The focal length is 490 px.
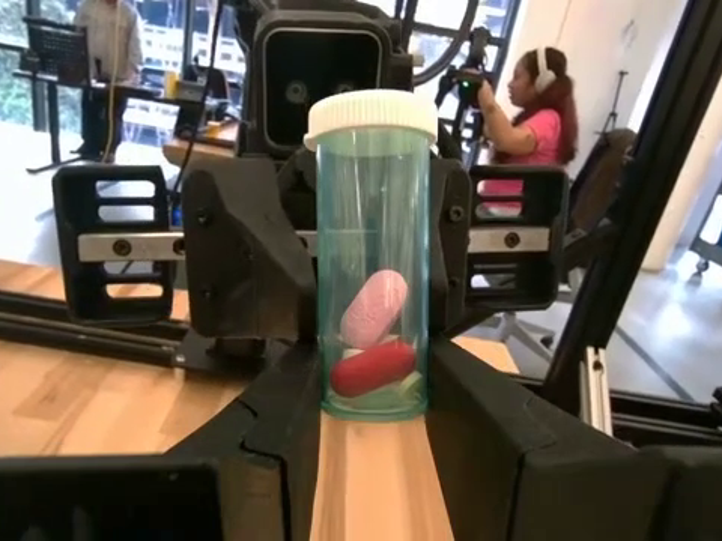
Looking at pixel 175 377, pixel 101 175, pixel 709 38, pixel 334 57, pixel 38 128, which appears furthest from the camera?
pixel 38 128

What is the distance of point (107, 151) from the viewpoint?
12.708 ft

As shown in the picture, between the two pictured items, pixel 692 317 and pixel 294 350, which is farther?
pixel 692 317

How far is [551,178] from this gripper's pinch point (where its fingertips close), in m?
0.132

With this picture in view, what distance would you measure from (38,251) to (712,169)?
15.862 ft

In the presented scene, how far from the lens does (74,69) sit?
3.688m

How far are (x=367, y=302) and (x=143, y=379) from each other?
18.49 inches

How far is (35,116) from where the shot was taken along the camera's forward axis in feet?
13.003

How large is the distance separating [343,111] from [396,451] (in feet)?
1.407

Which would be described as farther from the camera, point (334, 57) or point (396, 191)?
point (334, 57)

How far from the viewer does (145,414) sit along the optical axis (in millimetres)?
448

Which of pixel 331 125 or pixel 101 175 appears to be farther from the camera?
pixel 101 175

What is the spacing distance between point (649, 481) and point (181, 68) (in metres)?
4.494

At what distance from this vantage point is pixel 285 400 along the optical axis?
7.4 cm

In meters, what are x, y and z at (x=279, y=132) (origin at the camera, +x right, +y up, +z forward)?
(-0.032, 0.054, 0.188)

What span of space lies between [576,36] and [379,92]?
4.524 m

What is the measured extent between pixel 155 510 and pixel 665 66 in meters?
0.538

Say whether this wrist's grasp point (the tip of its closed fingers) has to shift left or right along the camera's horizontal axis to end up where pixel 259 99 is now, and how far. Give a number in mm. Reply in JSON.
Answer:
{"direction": "left", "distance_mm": 40}

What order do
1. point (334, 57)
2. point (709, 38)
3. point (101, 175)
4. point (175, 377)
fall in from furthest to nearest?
point (175, 377)
point (709, 38)
point (334, 57)
point (101, 175)

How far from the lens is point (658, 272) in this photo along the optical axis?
14.414ft

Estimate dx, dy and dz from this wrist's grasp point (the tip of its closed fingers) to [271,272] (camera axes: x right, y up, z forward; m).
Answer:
(-0.025, 0.020, 0.018)

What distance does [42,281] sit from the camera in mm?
628

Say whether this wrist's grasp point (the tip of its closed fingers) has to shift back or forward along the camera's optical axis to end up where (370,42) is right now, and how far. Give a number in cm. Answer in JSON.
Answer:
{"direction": "forward", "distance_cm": 7.4}

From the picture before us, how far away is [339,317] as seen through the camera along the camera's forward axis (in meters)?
0.102

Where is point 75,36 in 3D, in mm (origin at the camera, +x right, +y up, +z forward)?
(-2221, 1823, 3610)

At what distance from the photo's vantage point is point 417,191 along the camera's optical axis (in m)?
0.102

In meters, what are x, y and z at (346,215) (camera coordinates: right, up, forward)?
(-0.003, 0.011, 0.100)
